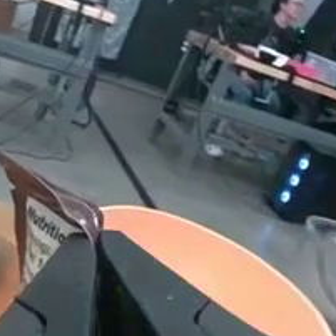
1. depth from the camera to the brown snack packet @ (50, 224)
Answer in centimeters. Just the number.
10.9
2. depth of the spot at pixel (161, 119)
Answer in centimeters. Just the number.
402.4
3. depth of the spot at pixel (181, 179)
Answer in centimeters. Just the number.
355.9
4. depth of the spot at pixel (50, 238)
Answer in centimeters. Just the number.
10.8
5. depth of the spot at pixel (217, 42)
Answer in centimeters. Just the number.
357.3
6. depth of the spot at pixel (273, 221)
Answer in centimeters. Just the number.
355.9
